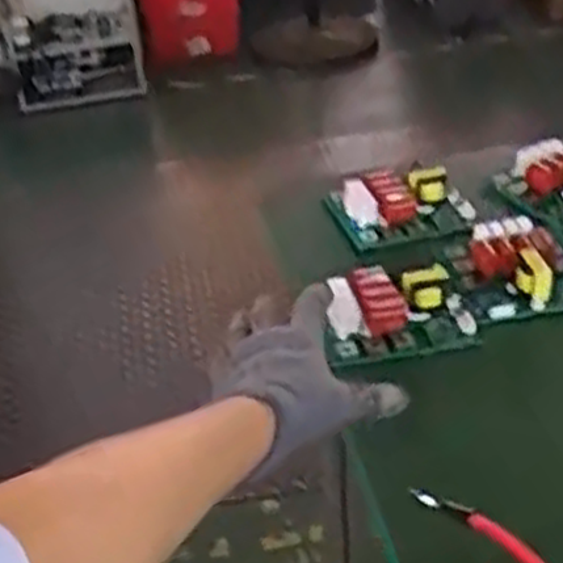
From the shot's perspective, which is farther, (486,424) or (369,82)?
(369,82)

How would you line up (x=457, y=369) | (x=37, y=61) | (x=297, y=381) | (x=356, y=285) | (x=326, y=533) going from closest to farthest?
(x=297, y=381)
(x=356, y=285)
(x=457, y=369)
(x=326, y=533)
(x=37, y=61)

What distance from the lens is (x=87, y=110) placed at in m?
2.747

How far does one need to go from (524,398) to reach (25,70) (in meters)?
2.115

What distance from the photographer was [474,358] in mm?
879

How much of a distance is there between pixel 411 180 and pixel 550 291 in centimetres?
19.5

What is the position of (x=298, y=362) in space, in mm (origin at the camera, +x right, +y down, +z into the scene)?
(10, 49, 585)

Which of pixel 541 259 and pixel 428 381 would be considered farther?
pixel 428 381

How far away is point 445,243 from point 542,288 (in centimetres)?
11.2

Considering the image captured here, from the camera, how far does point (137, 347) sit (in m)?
2.085

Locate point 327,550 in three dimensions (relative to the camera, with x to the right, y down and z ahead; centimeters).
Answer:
(6.8, 40.4, 145.6)

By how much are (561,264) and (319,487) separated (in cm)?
84.5

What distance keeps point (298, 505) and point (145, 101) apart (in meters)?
1.500

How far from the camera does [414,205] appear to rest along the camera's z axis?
35.47 inches

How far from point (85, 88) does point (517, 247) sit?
215.5cm

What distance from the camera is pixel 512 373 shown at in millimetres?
884

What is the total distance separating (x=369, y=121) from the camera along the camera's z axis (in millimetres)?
2841

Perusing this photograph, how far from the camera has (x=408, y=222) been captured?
35.52 inches

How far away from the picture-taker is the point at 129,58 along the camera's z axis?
280.9cm

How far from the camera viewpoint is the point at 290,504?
1.549m

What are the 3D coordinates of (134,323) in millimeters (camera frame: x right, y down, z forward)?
(-317, 91, 2077)

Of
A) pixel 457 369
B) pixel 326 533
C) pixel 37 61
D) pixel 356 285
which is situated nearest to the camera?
pixel 356 285

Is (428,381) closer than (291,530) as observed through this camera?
Yes
